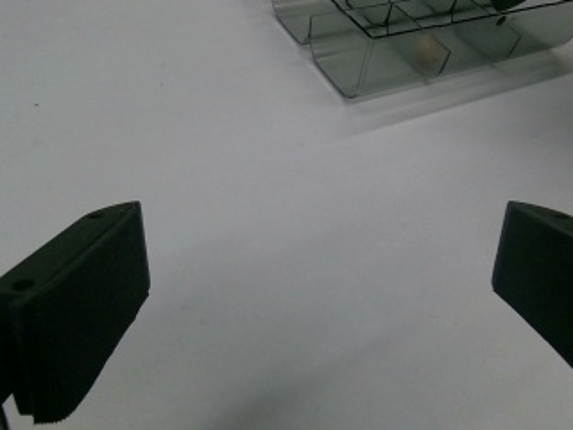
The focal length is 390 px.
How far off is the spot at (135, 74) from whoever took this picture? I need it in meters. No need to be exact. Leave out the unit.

0.23

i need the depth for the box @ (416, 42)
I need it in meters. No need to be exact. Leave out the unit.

0.20

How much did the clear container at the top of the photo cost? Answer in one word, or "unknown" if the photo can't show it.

Unknown

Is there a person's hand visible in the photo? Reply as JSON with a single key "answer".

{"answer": "no"}

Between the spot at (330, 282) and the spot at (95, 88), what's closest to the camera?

spot at (330, 282)

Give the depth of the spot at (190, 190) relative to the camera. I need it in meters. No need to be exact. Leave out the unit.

0.18

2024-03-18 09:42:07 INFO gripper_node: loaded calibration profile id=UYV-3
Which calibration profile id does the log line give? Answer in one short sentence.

The calibration profile id is UYV-3.

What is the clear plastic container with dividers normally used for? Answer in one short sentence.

It is normally used for keeping small items sorted in separate compartments.

